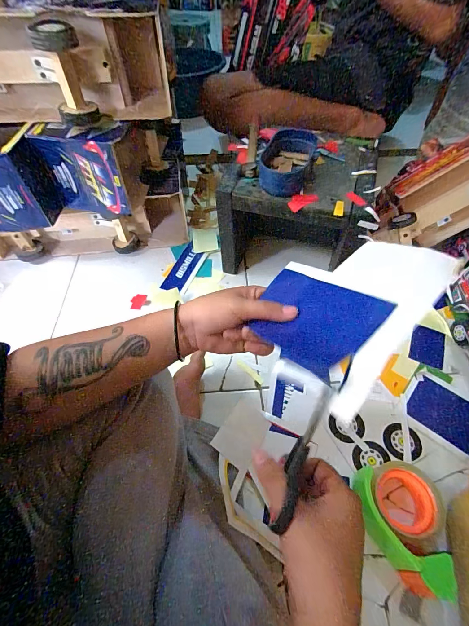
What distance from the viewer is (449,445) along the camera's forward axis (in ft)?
1.486

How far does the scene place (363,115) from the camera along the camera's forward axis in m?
0.832

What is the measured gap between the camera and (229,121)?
89.5cm

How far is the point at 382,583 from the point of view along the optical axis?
356 millimetres

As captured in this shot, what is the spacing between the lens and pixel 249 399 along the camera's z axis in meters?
0.518

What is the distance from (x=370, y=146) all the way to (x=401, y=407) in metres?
0.522

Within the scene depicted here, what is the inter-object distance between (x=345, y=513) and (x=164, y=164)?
708mm

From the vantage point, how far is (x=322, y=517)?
0.196 meters

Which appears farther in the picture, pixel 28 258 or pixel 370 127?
pixel 370 127

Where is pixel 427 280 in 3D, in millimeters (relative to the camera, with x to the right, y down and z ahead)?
(155, -25, 237)

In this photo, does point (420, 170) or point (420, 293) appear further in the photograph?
point (420, 170)

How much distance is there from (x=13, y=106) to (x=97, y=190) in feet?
0.633

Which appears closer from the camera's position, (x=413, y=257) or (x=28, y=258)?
(x=413, y=257)

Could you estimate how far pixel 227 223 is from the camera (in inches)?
23.15

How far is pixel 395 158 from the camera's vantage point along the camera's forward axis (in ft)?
3.228

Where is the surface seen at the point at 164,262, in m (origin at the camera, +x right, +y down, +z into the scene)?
(-0.165, -0.117, 0.720)

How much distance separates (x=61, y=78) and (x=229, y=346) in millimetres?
542

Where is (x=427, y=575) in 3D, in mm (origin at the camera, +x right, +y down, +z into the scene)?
(219, 298, 318)

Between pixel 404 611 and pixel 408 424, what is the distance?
23.9 cm

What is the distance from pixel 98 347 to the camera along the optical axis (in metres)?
0.289

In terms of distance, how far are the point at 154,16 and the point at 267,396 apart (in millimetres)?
606

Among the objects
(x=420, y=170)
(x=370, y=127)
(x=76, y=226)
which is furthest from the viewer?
(x=370, y=127)

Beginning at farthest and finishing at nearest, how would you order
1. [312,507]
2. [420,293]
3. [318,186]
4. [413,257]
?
[318,186] → [413,257] → [420,293] → [312,507]
